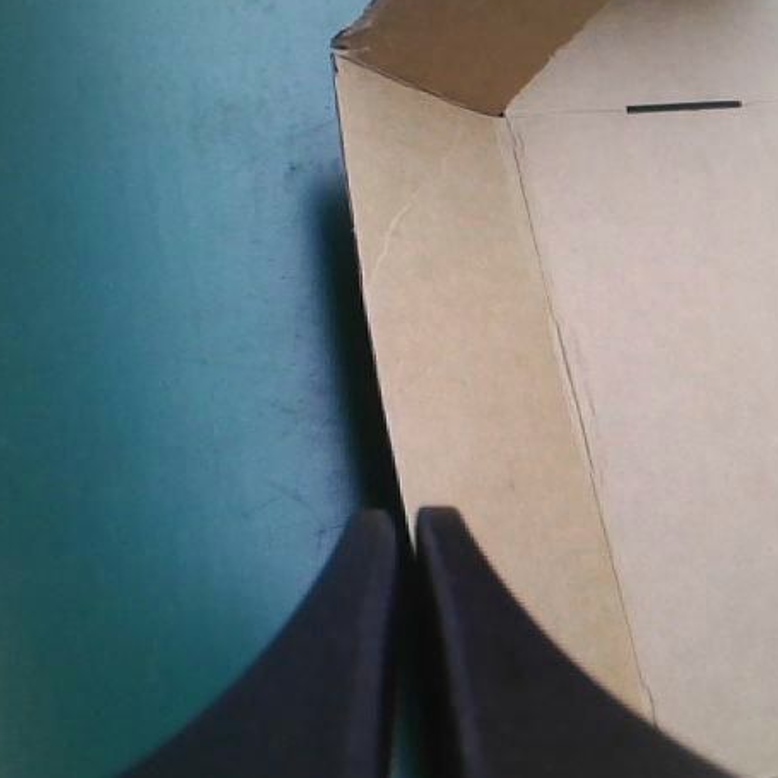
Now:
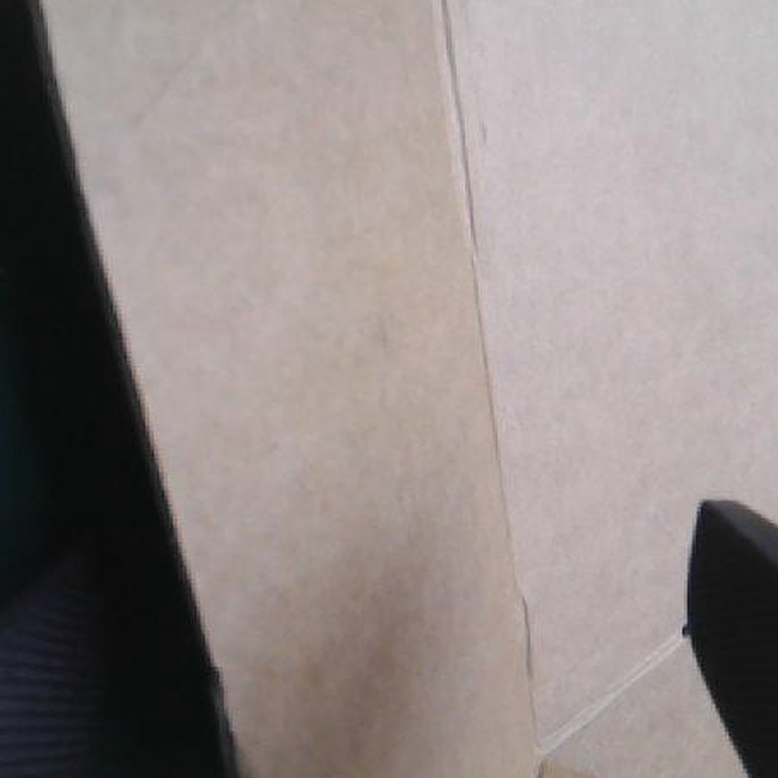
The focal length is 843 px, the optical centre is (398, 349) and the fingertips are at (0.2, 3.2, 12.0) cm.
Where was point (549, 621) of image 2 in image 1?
[673, 714]
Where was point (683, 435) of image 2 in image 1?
out of view
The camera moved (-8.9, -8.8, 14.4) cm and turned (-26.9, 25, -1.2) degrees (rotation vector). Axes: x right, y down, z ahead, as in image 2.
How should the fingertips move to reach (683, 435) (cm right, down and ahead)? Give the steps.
Match in image 1: out of view, so can't triangulate
Depth by eye ≈ 23.8 cm
Right of the camera = (x − centre x) × depth ÷ focal length = (683 − 398) × 23.8 ÷ 843 = 8.0 cm
Down from the camera = (y − centre y) × depth ÷ focal length = (435 − 349) × 23.8 ÷ 843 = 2.4 cm
Offset = (right, down, depth) − fingertips = (8.0, 2.4, 23.8) − (0.2, 3.2, 12.0) = (7.8, -0.8, 11.8) cm
Between the fingers? no
